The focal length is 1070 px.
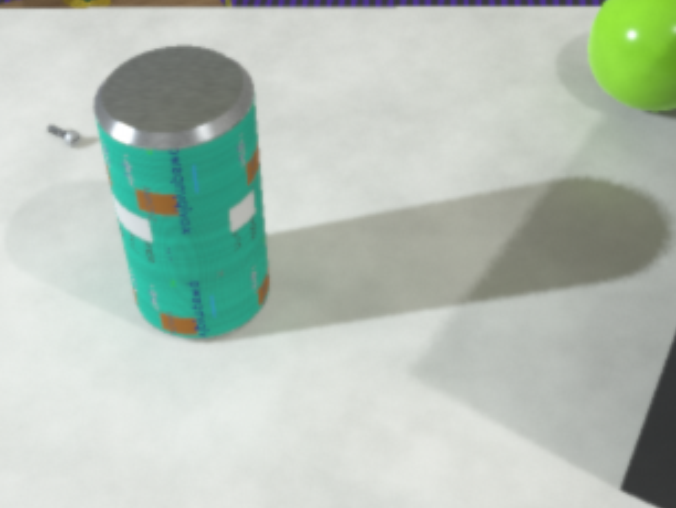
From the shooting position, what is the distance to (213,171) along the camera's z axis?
0.432 meters

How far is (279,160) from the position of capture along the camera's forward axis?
1.951 feet

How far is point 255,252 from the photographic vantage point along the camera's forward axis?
483 millimetres

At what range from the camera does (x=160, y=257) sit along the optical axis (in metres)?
0.462

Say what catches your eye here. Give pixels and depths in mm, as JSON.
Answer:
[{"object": "can", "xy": [186, 188], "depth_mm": 433}]

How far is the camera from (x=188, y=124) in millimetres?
421
